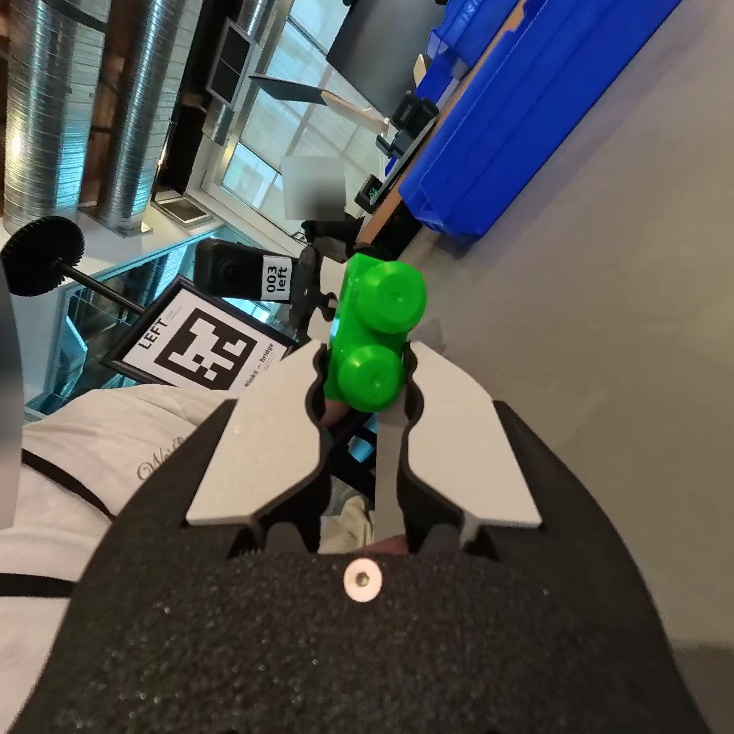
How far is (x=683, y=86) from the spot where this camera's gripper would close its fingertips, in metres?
0.309

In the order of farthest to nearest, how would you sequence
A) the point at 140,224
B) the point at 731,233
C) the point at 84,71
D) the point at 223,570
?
the point at 140,224
the point at 84,71
the point at 731,233
the point at 223,570

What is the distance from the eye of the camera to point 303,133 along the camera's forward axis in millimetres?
4353

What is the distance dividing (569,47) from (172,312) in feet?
2.414

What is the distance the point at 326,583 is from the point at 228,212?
5713 mm

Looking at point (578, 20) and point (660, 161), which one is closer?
point (660, 161)

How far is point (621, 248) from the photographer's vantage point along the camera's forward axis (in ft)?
0.625

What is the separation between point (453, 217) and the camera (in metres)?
0.362

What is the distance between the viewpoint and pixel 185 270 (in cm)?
450.7

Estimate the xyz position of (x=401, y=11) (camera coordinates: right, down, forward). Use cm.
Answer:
(31.3, -318.2, 275.5)

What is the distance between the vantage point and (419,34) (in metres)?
2.823

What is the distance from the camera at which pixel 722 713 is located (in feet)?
0.263

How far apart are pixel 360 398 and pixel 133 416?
1.358 ft

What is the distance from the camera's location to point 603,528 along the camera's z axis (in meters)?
0.061

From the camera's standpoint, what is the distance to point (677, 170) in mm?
187

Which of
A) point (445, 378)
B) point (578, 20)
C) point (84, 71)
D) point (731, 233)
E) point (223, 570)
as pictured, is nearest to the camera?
point (223, 570)

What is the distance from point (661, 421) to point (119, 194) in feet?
13.678

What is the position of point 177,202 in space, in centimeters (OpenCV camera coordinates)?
(-257.4, -222.7, 417.6)

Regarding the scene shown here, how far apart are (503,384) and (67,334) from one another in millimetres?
4177

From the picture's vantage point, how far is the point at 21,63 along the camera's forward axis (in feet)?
6.115

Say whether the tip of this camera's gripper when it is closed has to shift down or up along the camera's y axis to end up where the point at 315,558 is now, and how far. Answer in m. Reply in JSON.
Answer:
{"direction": "down", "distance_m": 0.042}

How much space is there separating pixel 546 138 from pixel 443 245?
0.603ft

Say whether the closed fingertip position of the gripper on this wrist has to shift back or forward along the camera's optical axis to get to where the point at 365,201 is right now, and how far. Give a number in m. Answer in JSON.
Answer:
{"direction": "forward", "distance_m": 0.670}

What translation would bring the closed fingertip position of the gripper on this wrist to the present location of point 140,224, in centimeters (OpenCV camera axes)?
(-248.8, -155.7, 323.5)

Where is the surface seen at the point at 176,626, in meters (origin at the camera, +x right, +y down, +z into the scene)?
(-0.027, 0.037, 0.044)

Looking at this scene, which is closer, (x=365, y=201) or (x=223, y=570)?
(x=223, y=570)

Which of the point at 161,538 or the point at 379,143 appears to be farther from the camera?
the point at 379,143
